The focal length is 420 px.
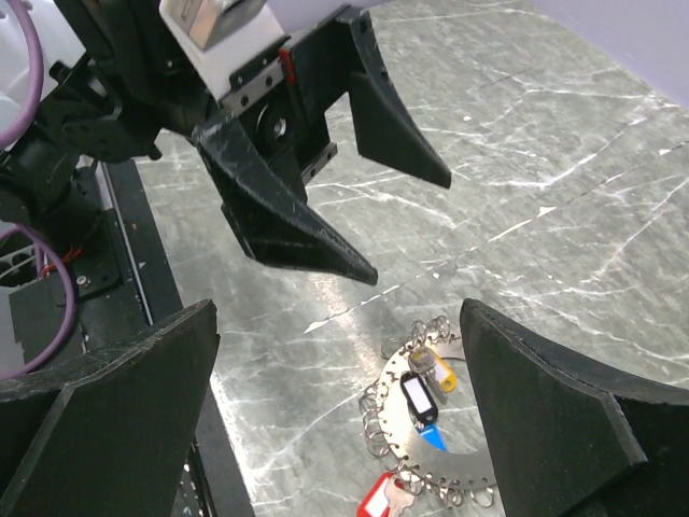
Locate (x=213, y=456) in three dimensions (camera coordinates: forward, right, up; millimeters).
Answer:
(372, -123, -177)

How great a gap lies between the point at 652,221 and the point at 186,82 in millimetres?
506

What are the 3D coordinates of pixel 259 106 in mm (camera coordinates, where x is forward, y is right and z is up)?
(237, -52, 85)

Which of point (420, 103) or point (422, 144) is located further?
point (420, 103)

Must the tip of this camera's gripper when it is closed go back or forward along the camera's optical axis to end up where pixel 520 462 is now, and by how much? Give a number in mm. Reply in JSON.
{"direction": "back", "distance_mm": 52}

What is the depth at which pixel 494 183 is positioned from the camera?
1.714 ft

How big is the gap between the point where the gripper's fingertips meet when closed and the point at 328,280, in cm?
31.1

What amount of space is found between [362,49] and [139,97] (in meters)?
0.144

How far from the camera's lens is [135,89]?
26.0 cm

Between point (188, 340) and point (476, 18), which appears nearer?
point (188, 340)

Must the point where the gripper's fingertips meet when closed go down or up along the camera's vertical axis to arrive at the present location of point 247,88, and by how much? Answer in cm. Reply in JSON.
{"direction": "up", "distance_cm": 10.7}

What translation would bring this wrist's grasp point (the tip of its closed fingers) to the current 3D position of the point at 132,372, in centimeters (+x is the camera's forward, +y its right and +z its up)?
(-5.7, -4.3, -0.7)

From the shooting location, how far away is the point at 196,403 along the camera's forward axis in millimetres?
128

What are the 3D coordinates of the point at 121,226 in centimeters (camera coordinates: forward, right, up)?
(50.8, -28.0, 3.6)

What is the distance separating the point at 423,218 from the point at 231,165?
0.325 meters

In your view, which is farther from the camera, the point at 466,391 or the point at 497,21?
the point at 497,21

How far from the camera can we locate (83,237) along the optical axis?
0.478 meters

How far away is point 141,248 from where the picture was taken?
493 mm

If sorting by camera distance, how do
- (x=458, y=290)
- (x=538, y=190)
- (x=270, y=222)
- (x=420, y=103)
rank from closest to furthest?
(x=270, y=222) < (x=458, y=290) < (x=538, y=190) < (x=420, y=103)

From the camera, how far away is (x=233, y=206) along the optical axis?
231mm

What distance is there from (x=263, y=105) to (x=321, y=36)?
53 mm

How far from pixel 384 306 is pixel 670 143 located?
1.455 feet

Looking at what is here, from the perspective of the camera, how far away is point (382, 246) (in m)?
0.480

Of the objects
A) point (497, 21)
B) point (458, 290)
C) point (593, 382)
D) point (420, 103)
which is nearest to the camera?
point (593, 382)

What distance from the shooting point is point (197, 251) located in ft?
1.593

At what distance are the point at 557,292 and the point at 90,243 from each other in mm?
521

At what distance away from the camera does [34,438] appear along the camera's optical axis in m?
0.065
